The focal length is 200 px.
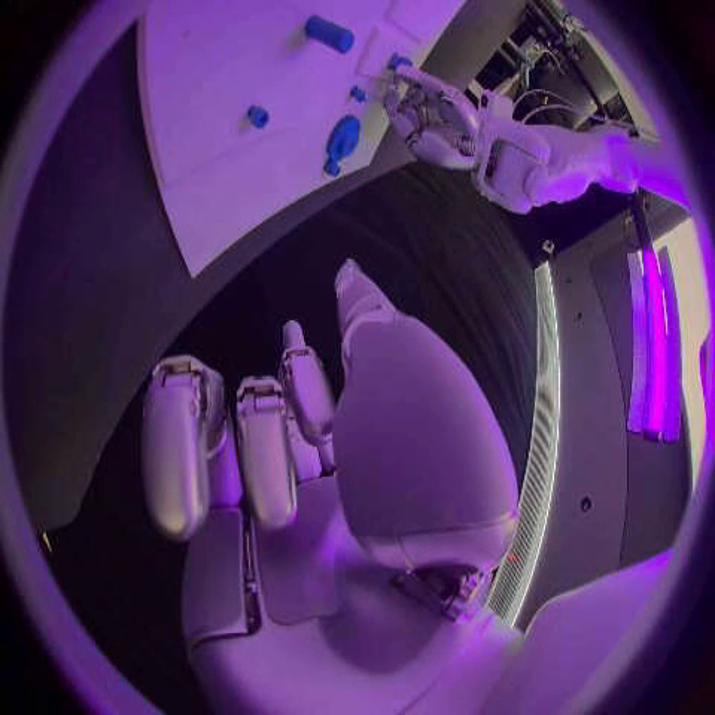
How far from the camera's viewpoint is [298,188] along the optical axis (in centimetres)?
24.8

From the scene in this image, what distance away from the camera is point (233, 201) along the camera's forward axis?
0.169m

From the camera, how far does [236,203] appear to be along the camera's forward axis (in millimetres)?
174

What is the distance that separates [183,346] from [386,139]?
491mm

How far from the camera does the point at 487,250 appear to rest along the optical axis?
1258mm

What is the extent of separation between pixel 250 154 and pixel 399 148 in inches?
17.92

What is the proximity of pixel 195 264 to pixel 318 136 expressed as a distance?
0.636 feet

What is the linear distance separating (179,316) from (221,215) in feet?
0.412

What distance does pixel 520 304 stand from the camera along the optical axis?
1.337 m

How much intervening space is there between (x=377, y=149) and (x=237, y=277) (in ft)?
1.159

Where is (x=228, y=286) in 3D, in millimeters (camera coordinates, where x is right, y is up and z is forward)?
(-192, 88, 272)

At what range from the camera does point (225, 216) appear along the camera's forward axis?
0.174 m

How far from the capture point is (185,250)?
0.501ft

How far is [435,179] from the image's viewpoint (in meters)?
1.181

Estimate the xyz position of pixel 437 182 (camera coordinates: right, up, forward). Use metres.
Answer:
(0.624, 1.023, 1.180)

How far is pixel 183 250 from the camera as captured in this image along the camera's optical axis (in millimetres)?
151

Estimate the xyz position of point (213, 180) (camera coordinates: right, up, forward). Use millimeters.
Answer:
(-126, 128, 130)
